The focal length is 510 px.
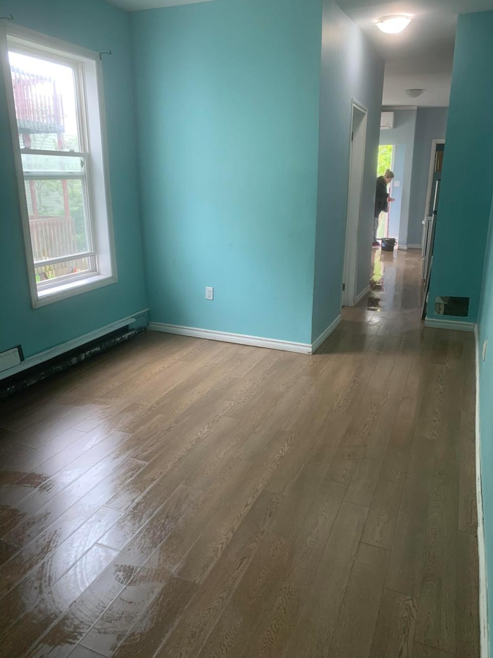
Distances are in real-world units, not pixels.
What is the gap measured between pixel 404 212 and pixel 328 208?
20.4 feet

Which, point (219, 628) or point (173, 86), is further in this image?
point (173, 86)

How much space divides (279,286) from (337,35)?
1.93 m

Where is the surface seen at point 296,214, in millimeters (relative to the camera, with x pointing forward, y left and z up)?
(3842, -375, 868)

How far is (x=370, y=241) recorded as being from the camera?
6.11 meters

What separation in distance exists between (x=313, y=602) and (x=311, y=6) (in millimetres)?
3564

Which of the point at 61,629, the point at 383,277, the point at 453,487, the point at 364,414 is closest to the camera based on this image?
the point at 61,629

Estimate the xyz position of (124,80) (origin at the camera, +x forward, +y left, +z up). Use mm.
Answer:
(4059, 974, 1983)

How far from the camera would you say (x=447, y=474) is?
249cm

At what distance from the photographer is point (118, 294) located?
4262 mm

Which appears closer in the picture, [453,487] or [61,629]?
[61,629]

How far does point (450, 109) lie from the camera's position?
4281 millimetres

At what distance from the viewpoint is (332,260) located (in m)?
4.45

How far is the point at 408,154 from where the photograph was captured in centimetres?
945

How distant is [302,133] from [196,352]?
1864mm

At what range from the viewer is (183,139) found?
4086 mm

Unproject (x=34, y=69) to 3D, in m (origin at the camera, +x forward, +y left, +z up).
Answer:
(3.34, 1.40, 1.70)

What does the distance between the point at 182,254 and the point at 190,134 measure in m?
0.97

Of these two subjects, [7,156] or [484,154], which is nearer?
[7,156]

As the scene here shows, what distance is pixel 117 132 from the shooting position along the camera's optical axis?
4055 millimetres

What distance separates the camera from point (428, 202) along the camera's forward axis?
9445mm

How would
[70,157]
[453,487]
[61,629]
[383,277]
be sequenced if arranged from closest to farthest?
[61,629] → [453,487] → [70,157] → [383,277]

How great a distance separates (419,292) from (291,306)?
8.97ft
